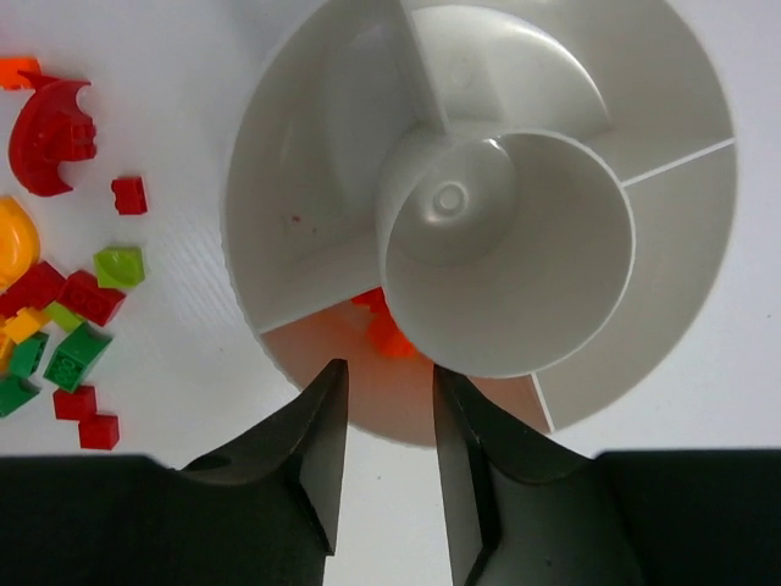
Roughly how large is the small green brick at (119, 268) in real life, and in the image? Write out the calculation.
Physical size ≈ 1.8 cm
Edge pixels: (119, 248), (119, 287)
Apparent size = 287 − 248 = 39 px
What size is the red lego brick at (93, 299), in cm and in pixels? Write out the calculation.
Physical size ≈ 2.6 cm
Edge pixels: (66, 283), (115, 313)
Apparent size = √((115 − 66)² + (313 − 283)²) = 57 px
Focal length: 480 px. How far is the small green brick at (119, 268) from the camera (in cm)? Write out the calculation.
Distance = focal length × physical size / apparent size = 480 × 1.8 / 39 = 22.2 cm
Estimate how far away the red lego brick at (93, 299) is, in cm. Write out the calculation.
Distance = focal length × physical size / apparent size = 480 × 2.6 / 57 = 21.9 cm
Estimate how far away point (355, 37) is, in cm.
18.4
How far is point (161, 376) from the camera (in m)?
0.248
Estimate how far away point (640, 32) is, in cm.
13.9
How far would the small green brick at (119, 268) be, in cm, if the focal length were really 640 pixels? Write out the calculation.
Distance = focal length × physical size / apparent size = 640 × 1.8 / 39 = 29.5 cm
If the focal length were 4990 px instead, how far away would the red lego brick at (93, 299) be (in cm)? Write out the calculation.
Distance = focal length × physical size / apparent size = 4990 × 2.6 / 57 = 227.6 cm
